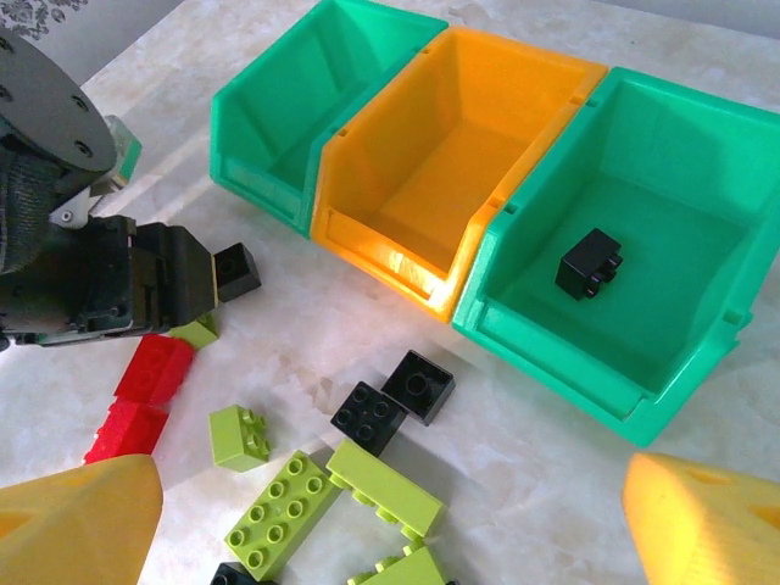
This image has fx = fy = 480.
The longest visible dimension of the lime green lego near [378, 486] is 6.5 cm.
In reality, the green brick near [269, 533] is 3.4 cm wide.
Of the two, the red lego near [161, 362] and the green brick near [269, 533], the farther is the red lego.
